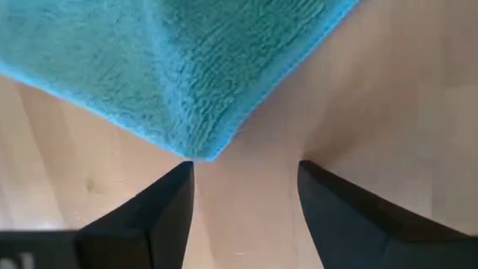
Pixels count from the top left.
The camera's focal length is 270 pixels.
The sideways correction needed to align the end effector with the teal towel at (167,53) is 3.1 cm to the left.
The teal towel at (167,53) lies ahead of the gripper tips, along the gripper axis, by 2.4 cm.
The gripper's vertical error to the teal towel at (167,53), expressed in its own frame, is 4.7 cm up.
